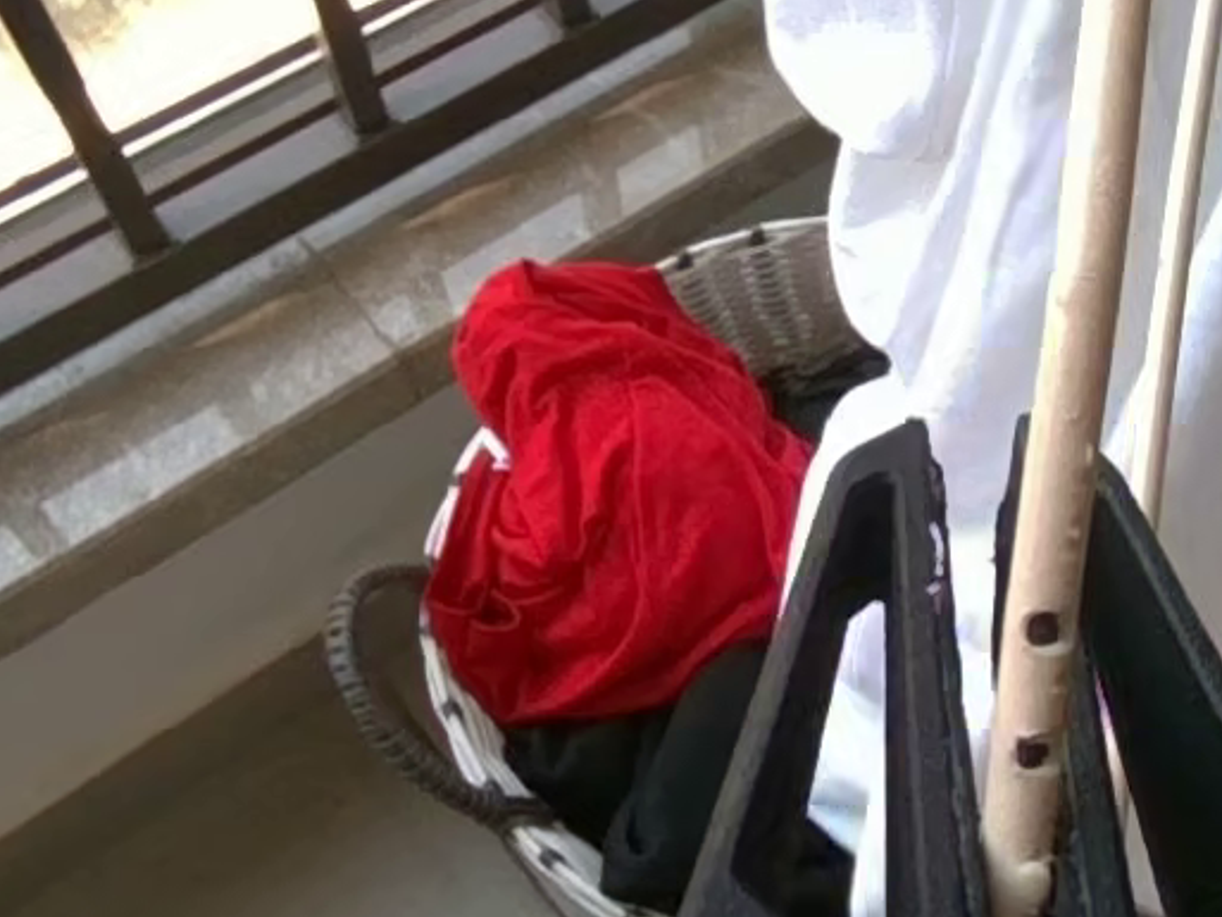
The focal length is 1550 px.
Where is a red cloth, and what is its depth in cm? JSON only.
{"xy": [611, 558], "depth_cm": 64.9}
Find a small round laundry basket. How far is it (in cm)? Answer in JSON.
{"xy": [749, 277], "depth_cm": 76.3}
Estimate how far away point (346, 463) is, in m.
0.831
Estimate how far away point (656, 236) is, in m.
0.871
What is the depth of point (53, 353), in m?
0.748
